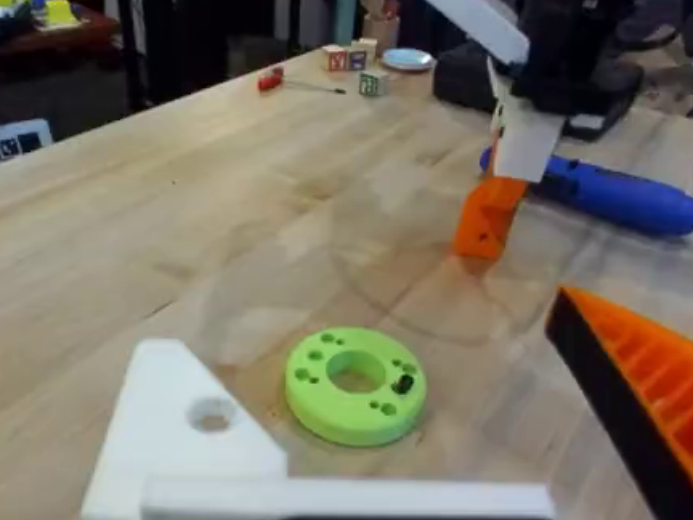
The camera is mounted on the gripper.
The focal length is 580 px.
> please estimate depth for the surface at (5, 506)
28.8 cm
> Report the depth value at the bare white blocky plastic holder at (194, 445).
10.1 cm
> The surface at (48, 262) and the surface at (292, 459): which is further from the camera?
The surface at (48, 262)
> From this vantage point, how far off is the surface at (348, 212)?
57.2 cm
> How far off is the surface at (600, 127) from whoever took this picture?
75.6 cm
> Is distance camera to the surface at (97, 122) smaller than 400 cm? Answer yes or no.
Yes
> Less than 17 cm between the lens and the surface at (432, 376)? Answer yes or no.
No
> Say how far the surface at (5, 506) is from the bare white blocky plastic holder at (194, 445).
26.0 cm
